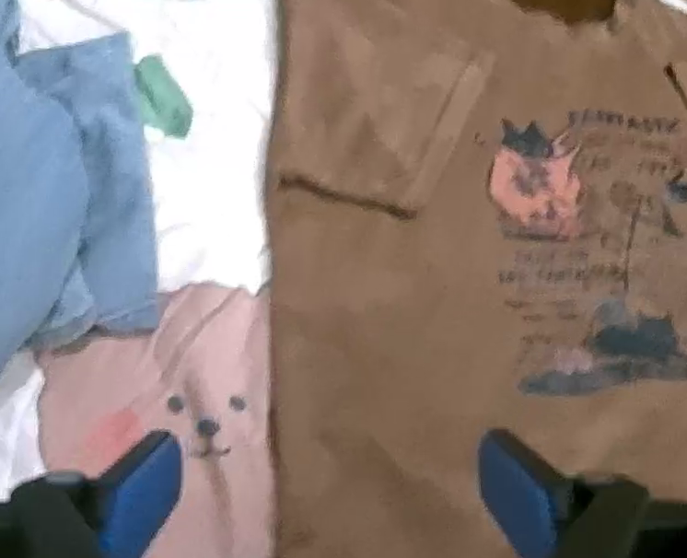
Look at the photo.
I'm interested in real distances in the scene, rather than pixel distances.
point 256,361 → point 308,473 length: 8 centimetres
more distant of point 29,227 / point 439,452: Point 439,452
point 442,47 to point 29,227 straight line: 36 centimetres
